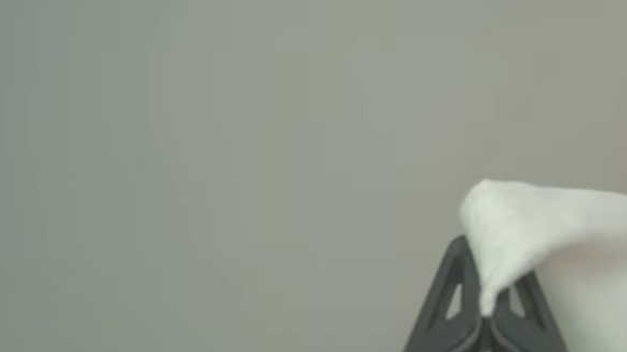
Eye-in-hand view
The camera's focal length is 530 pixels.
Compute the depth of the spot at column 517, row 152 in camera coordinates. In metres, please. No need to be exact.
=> 0.25
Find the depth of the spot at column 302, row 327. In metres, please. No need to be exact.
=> 0.28
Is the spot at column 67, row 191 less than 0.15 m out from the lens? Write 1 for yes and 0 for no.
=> 0
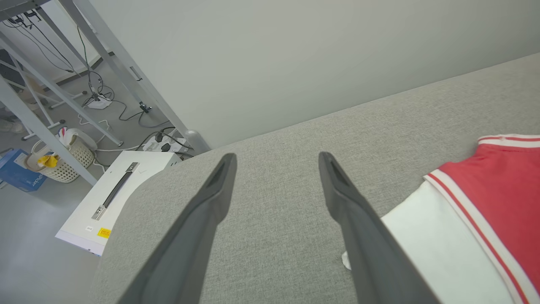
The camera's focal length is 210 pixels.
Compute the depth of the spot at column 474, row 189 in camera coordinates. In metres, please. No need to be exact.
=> 0.18
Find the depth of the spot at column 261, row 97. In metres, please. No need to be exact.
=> 0.49
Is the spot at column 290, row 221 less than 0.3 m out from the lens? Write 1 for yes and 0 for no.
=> 1
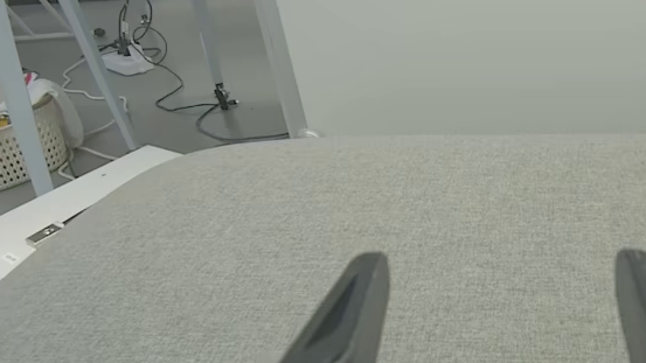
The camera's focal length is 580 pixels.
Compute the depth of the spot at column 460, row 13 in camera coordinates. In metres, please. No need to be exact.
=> 0.58
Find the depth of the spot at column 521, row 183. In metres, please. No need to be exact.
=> 0.32
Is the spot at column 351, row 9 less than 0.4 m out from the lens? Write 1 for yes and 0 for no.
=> 0
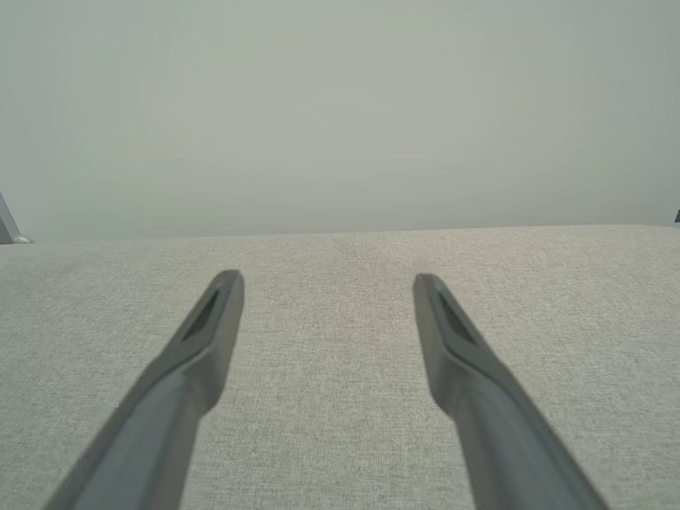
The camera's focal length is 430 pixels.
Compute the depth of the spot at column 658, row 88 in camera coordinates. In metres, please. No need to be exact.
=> 0.53
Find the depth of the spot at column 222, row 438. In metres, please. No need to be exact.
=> 0.23
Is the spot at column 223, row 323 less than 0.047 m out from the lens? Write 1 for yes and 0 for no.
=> 0
